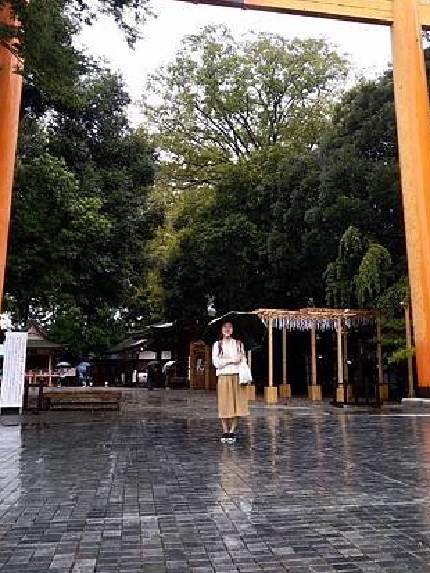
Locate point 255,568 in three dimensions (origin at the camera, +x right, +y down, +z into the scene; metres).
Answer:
(0.23, 1.57, 3.68)

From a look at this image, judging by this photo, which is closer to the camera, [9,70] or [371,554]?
[371,554]

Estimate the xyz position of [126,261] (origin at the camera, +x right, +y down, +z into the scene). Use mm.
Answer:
(-2773, -799, 20195)

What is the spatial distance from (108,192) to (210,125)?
13288mm

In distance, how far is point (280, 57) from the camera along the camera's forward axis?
2999cm

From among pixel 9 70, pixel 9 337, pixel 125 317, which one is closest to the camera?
pixel 9 337

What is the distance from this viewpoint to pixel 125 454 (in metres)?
8.20

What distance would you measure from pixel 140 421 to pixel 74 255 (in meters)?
6.01

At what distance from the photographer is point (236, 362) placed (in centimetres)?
912

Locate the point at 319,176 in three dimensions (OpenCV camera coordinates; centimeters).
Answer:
(356, -373, 2146)

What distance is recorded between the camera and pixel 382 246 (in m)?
19.1

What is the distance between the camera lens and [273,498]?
5.50 m

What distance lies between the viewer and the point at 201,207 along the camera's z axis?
27472mm

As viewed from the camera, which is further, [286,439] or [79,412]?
[79,412]

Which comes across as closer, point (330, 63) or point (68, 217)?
point (68, 217)

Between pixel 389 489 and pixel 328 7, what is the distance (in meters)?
15.0

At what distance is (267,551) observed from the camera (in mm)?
3999

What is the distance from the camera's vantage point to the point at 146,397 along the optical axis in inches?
940

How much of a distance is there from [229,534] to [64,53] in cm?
990

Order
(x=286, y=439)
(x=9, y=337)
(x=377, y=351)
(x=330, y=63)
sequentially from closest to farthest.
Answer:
(x=286, y=439), (x=9, y=337), (x=377, y=351), (x=330, y=63)

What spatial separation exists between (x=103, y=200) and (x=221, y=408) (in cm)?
1140

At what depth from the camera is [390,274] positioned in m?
18.6

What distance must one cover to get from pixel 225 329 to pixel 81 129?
12.7 meters
